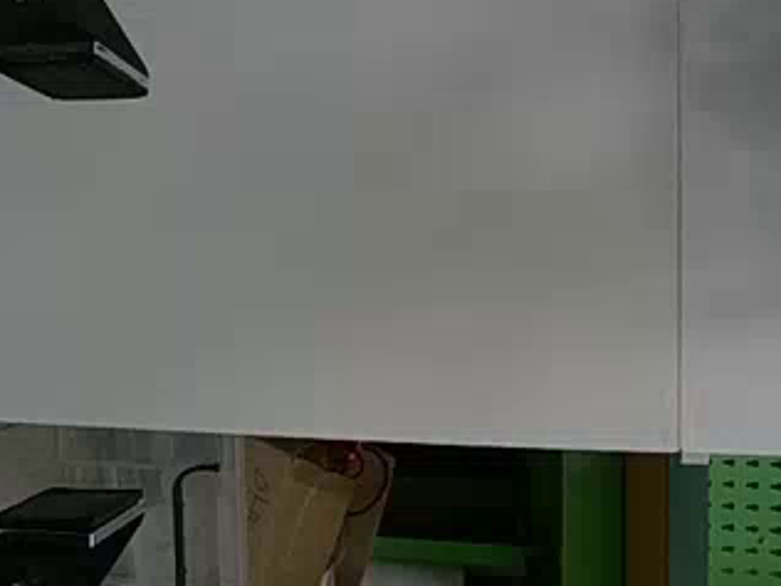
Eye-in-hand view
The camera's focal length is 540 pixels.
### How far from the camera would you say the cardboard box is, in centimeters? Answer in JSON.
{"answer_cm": 78}

